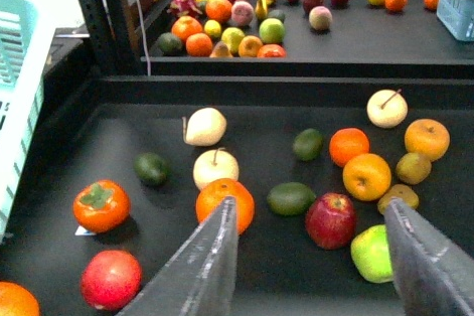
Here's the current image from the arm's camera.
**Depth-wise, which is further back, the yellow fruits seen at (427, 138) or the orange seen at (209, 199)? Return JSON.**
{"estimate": "yellow fruits"}

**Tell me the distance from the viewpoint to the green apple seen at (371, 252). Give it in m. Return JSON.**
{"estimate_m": 0.565}

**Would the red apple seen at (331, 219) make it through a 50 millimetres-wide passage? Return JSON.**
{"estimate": false}

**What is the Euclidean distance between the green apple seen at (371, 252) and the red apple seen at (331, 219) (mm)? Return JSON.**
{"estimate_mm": 77}

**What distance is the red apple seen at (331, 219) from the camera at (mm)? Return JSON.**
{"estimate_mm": 612}

